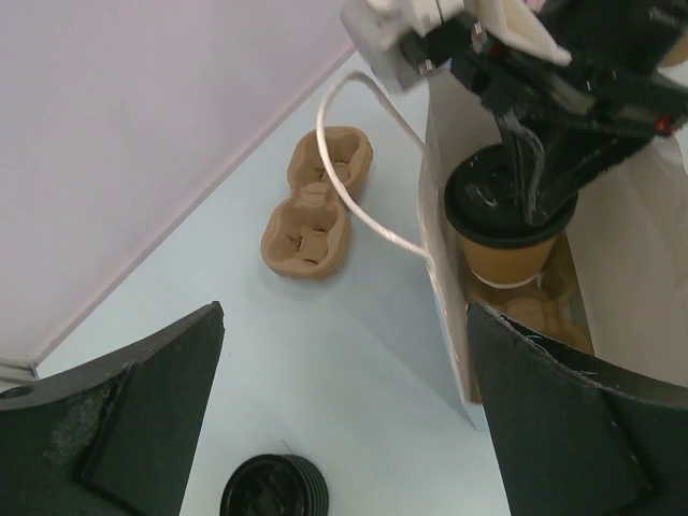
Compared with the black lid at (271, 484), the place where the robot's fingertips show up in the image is higher.
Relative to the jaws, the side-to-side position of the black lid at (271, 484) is 7 centimetres to the left.
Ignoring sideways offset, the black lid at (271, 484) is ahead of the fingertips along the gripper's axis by 1 centimetre.
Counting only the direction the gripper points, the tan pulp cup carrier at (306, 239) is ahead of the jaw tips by 29 centimetres.
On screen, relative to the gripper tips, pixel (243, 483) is lower.
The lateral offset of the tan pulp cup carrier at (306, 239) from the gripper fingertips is 5 centimetres to the left.
